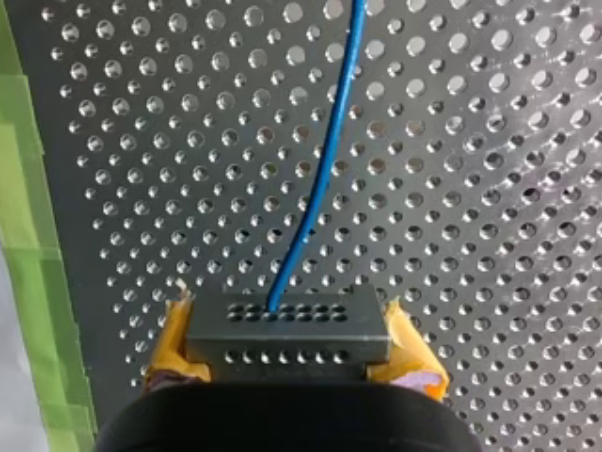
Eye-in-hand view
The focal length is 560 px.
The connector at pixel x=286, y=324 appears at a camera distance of 11.4 centimeters.
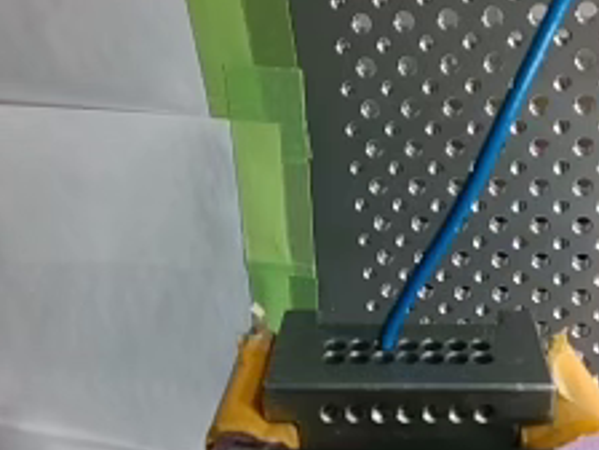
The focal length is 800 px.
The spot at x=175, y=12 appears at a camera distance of 39.9 centimeters.
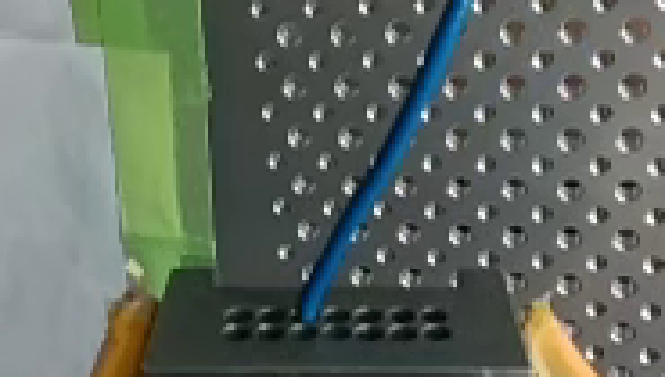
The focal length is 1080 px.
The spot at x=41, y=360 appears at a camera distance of 49.3 centimeters.
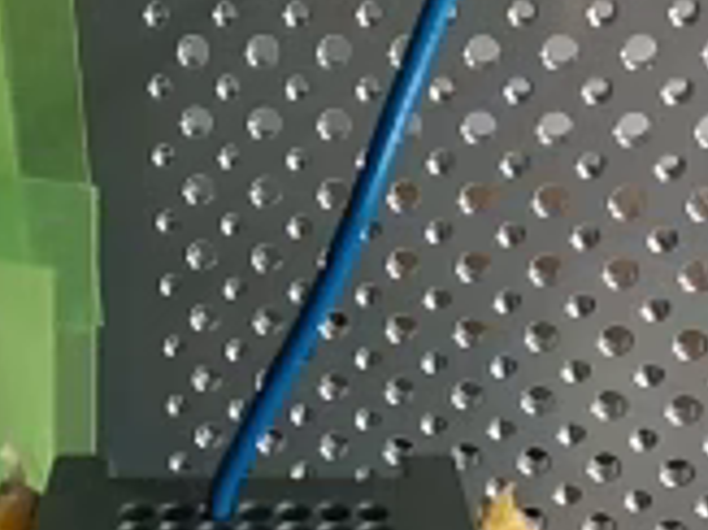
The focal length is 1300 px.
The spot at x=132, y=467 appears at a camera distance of 41.6 centimeters.
